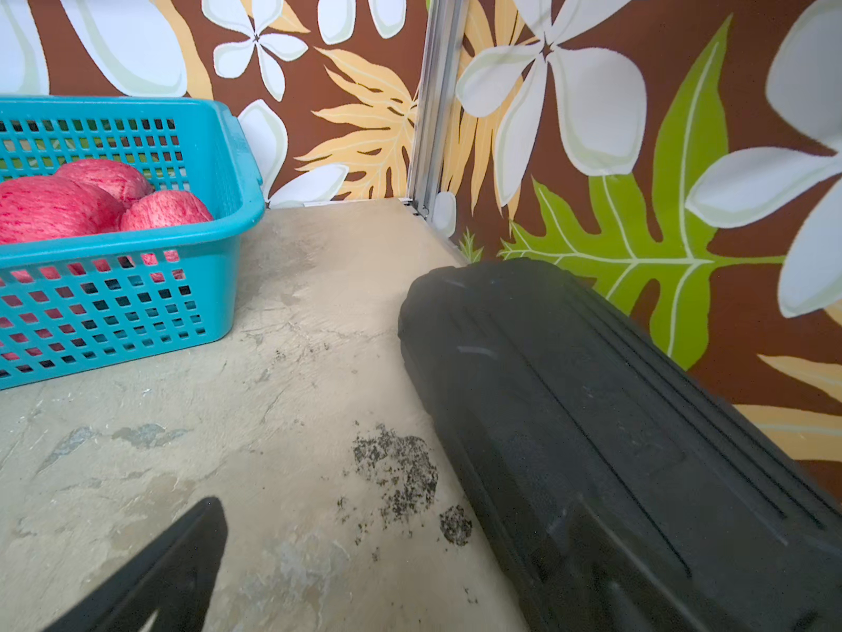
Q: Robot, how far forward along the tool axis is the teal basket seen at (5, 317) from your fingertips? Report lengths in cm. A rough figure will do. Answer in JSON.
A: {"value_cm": 10}
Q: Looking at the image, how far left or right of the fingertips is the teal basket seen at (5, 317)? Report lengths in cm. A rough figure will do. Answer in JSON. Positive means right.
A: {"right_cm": -21}
